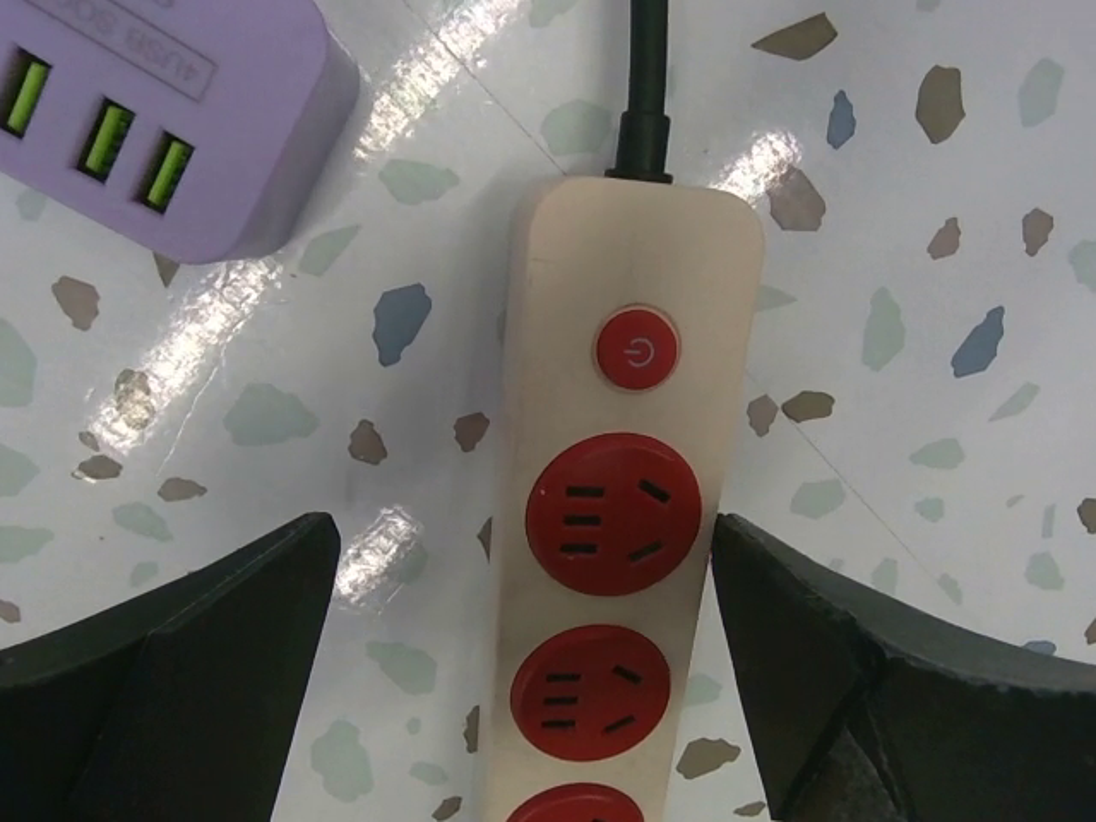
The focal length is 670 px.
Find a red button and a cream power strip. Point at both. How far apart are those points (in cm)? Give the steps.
Red button: at (636, 351), depth ≈ 12.6 cm
Cream power strip: at (625, 309), depth ≈ 12.4 cm
Gap in the image plane ≈ 0.8 cm
Depth gap = 12.6 - 12.4 = 0.2 cm
Distance = √(gap in the image plane² + depth gap²) = √(0.8² + 0.2²) = 0.8 cm
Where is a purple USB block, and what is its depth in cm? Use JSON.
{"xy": [154, 101], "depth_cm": 10.4}
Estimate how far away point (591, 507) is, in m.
0.134
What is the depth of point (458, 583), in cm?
17.2
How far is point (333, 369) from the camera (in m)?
0.151
